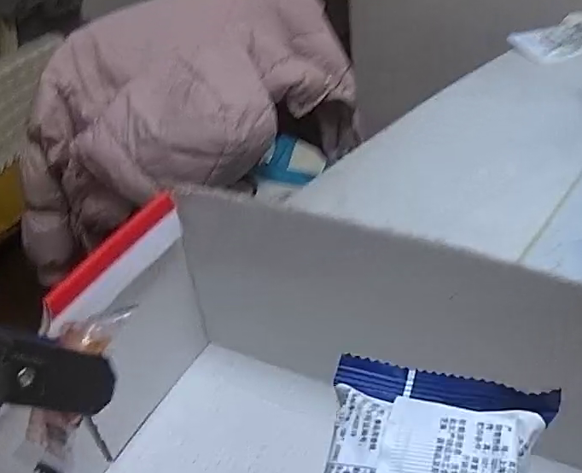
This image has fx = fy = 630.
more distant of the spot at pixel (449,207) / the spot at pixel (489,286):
The spot at pixel (449,207)
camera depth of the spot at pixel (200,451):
12.6 inches
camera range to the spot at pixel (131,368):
12.7 inches
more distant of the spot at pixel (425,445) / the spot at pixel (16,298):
The spot at pixel (16,298)
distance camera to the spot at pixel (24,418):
10.3 inches
